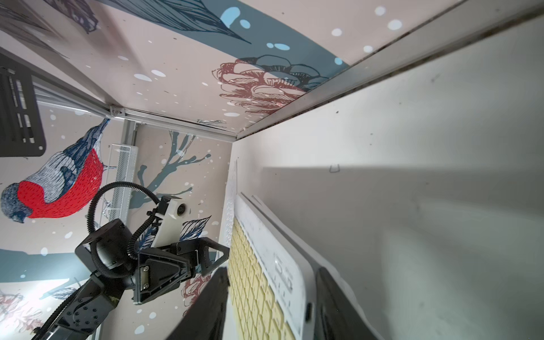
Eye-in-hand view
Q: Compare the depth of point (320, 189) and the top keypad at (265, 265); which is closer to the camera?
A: The top keypad at (265, 265), it seems.
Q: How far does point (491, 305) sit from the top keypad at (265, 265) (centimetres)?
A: About 11.3 centimetres apart.
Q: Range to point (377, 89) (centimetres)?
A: Roughly 13.4 centimetres from the viewpoint.
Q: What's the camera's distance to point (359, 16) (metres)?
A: Maybe 0.142 metres.
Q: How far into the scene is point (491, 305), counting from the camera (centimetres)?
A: The camera is 7.2 centimetres from point (491, 305).
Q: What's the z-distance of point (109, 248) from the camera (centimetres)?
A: 31.8 centimetres.
